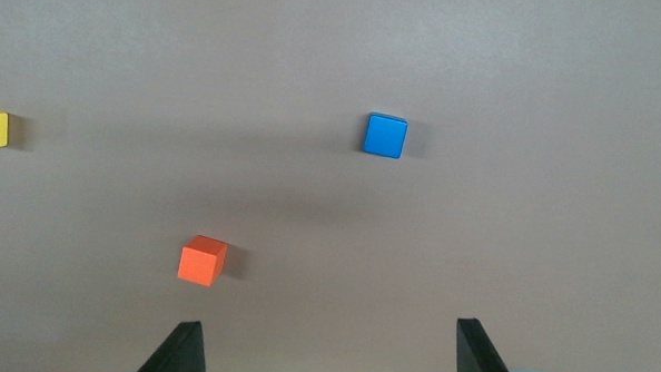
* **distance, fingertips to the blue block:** 412 mm
